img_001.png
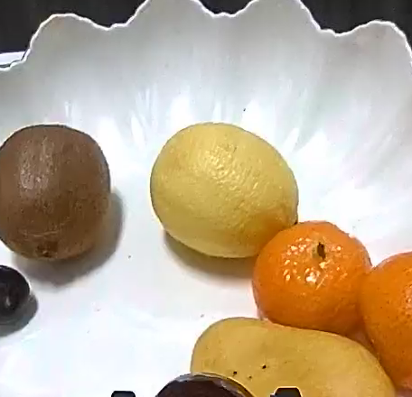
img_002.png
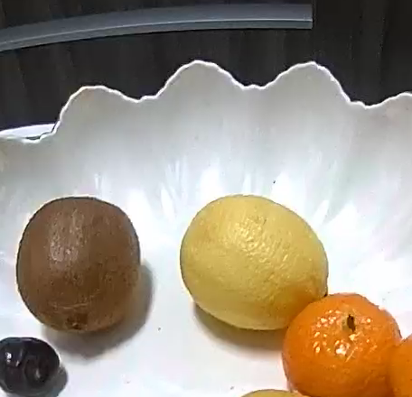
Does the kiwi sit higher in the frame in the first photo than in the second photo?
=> Yes
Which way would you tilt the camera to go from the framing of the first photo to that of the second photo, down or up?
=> Up
